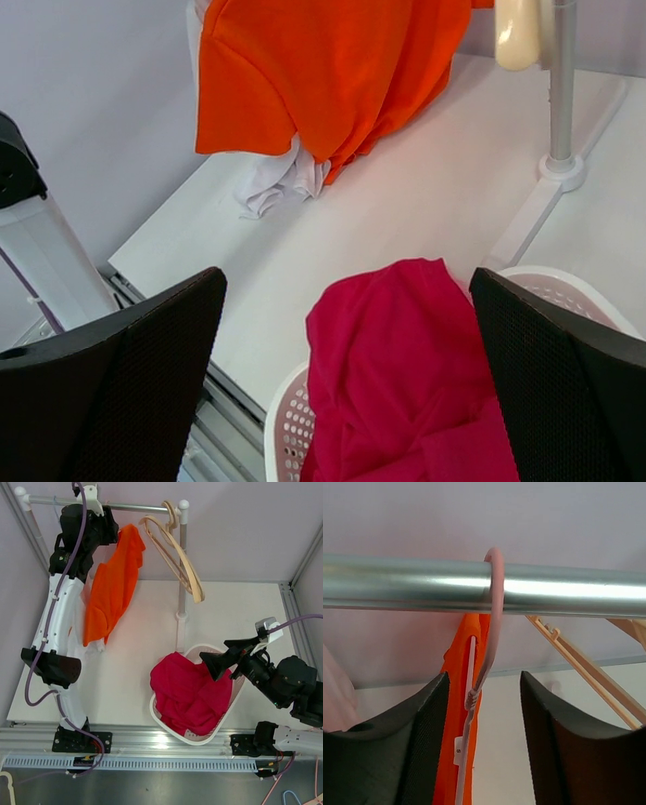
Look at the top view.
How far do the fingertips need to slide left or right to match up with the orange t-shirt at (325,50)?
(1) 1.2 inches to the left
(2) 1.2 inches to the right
1

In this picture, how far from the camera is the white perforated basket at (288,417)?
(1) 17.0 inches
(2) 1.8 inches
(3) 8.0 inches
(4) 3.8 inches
1

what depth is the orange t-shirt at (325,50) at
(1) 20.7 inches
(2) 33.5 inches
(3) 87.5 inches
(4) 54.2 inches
1

